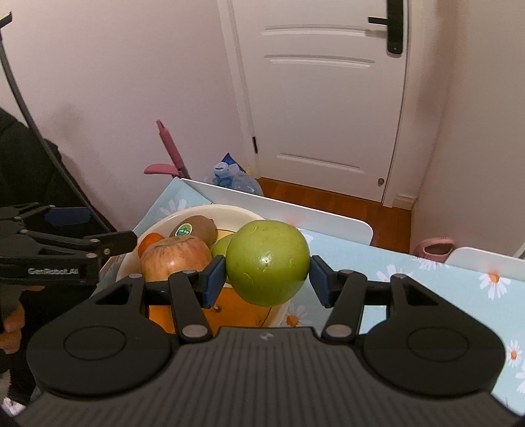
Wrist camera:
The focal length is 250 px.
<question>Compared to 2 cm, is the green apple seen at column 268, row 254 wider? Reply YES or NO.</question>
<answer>YES</answer>
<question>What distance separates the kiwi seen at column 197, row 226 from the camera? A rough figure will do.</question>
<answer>28 cm</answer>
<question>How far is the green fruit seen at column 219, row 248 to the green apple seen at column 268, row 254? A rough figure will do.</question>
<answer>13 cm</answer>
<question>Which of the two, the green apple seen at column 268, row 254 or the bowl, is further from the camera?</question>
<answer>The bowl</answer>
